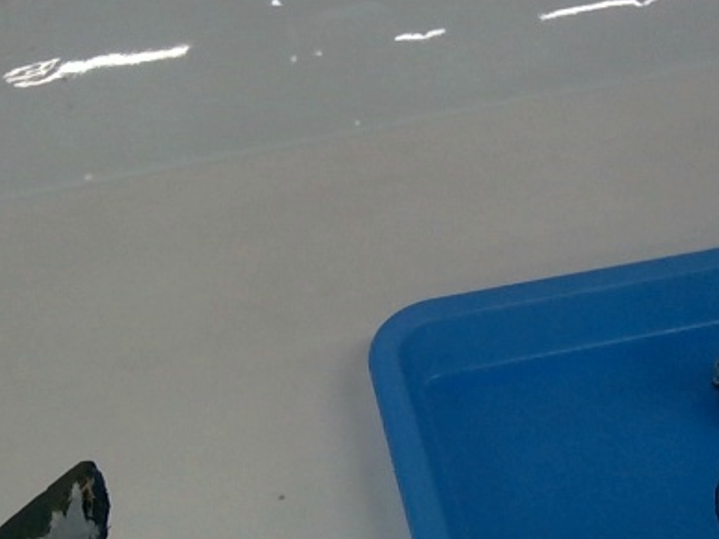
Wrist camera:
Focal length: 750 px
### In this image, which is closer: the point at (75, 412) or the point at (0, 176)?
the point at (75, 412)

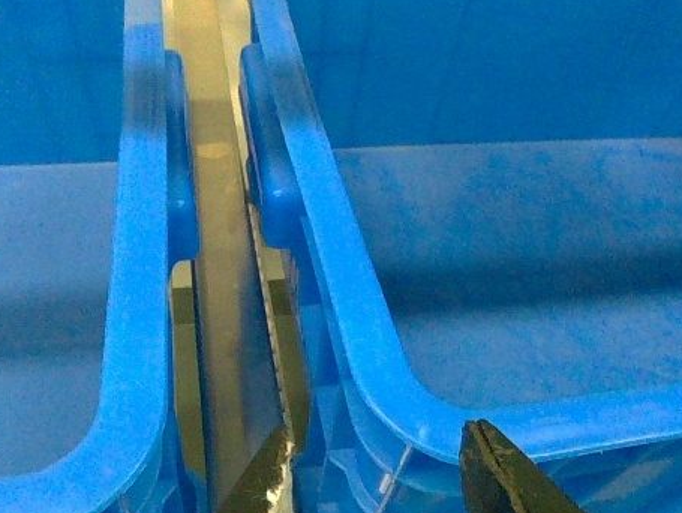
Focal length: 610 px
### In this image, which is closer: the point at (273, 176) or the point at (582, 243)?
the point at (273, 176)

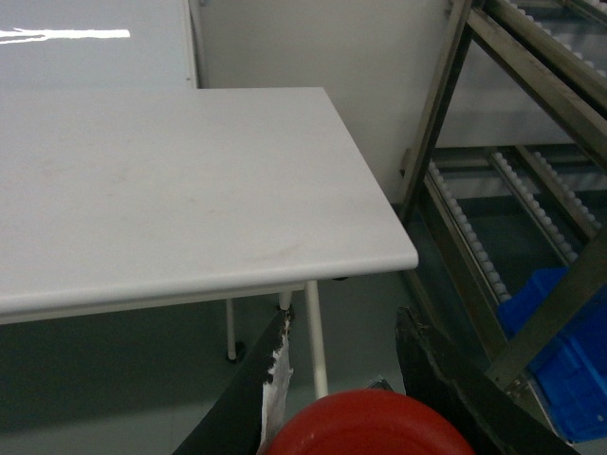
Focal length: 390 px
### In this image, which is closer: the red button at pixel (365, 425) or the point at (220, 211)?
the red button at pixel (365, 425)

